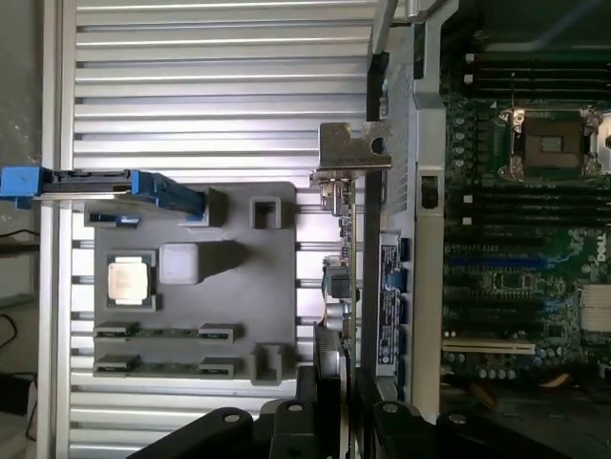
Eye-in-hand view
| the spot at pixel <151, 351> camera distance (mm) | 383 |
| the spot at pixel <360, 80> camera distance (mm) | 388 |
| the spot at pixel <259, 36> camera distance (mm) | 396 |
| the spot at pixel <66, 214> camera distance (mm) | 407 |
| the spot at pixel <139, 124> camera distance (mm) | 404 |
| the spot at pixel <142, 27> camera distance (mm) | 406 |
